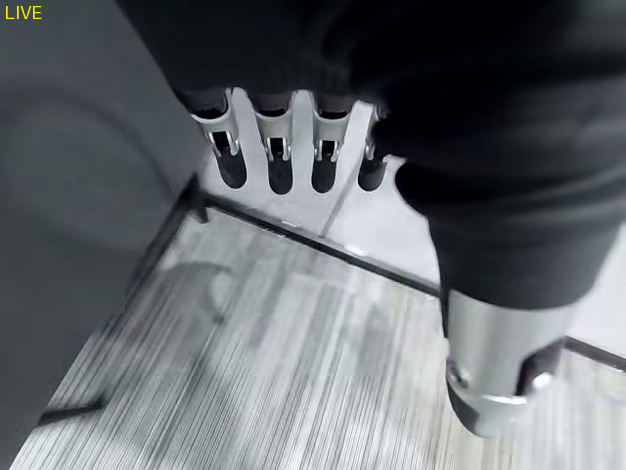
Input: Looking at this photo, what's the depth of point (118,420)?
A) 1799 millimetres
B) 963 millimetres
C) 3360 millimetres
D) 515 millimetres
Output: D
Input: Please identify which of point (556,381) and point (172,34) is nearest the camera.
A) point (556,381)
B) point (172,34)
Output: B
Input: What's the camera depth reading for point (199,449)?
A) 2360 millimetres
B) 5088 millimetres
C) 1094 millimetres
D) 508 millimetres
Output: D
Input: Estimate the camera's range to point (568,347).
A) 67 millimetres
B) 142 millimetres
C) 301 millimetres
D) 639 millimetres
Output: D
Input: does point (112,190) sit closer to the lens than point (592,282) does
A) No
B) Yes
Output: A
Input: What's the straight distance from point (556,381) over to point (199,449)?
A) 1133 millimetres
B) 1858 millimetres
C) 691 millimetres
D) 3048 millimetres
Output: C
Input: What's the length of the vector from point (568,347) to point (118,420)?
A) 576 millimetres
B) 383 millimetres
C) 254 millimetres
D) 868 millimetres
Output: D
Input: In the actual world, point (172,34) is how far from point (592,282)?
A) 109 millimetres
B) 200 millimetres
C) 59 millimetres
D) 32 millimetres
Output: A
